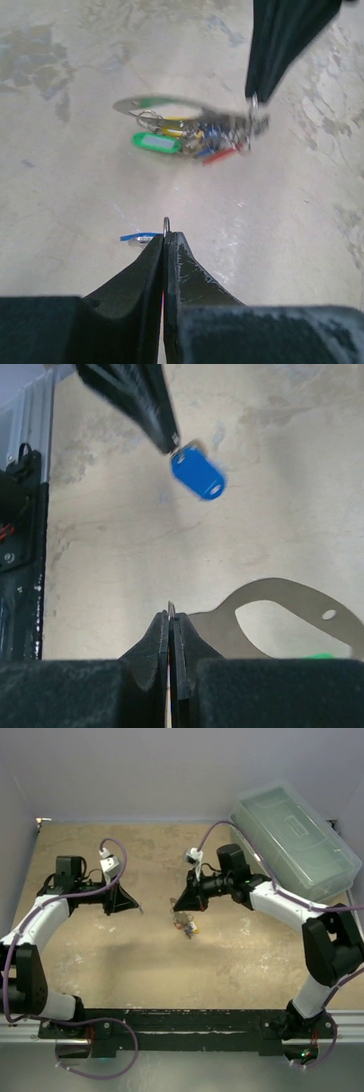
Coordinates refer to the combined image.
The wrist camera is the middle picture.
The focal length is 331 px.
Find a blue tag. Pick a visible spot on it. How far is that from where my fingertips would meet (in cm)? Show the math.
Where the fingertips would meet: at (172, 609), depth ~ 14.8 cm
Blue tag: at (198, 473), depth ~ 21.0 cm
Forward = object depth - fingertip depth = 21.0 - 14.8 = 6.2 cm
Right of the fingertips ~ 1.6 cm
Down from the fingertips ~ -7.5 cm
Distance = sqrt(forward**2 + right**2 + down**2) = sqrt(6.2**2 + 1.6**2 + (-7.5)**2) = 9.9 cm
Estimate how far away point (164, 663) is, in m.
0.084
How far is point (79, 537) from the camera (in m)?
0.419
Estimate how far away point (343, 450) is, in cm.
30.5
